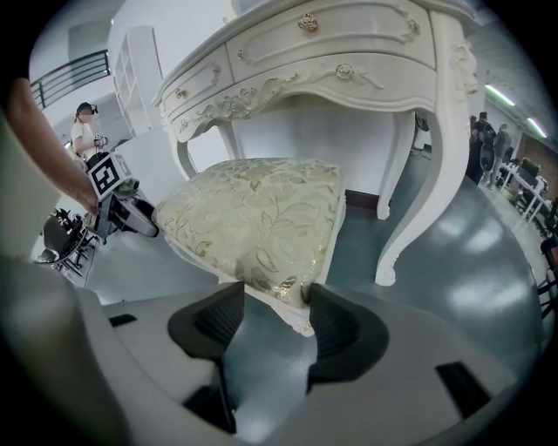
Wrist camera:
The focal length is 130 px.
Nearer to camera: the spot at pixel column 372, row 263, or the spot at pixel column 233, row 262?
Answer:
spot at pixel column 233, row 262
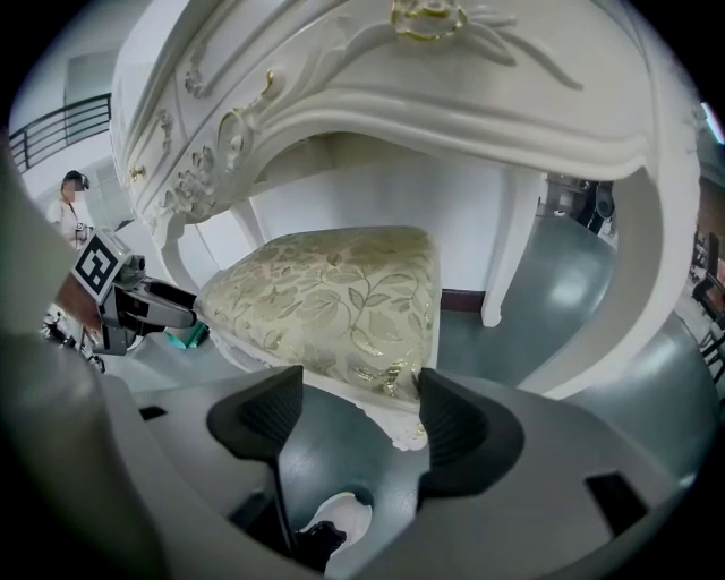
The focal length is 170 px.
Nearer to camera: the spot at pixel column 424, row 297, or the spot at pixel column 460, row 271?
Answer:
spot at pixel column 424, row 297
